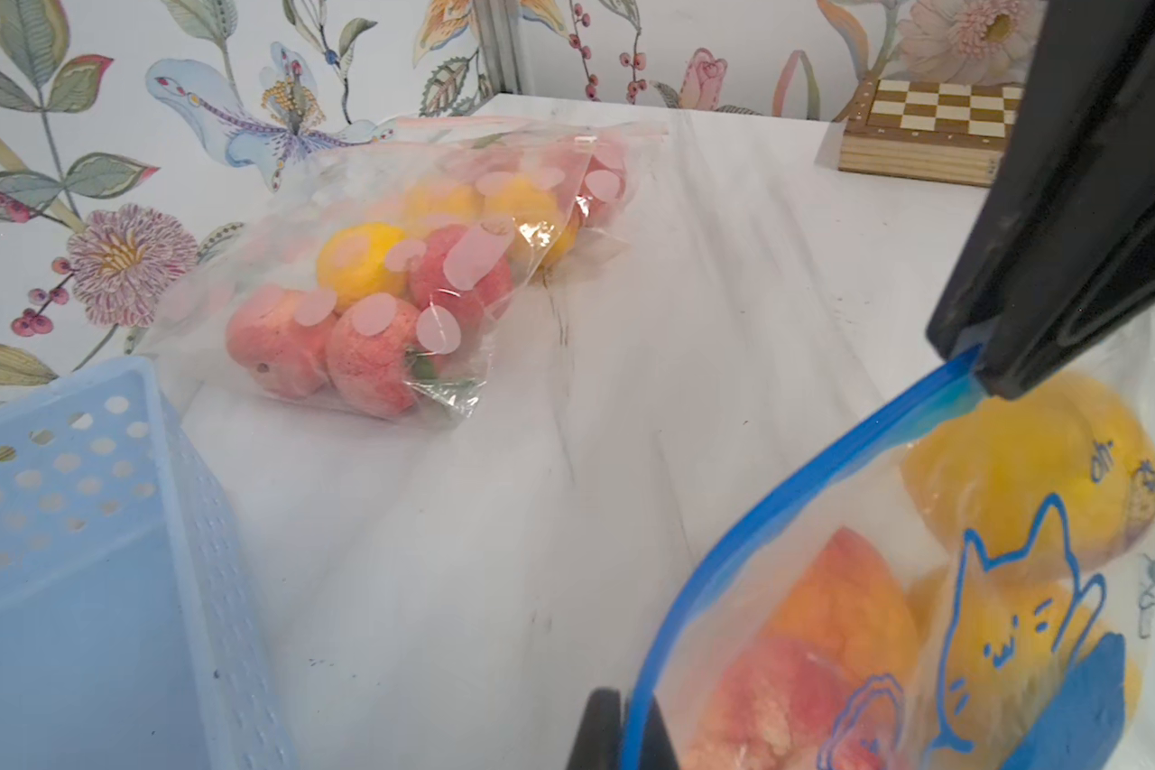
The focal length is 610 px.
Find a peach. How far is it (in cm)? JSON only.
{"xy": [277, 340], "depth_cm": 33.8}
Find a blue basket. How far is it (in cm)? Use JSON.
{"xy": [30, 769], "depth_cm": 23.7}
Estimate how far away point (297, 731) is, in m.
0.240
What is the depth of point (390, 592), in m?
0.279
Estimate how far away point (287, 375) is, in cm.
34.6
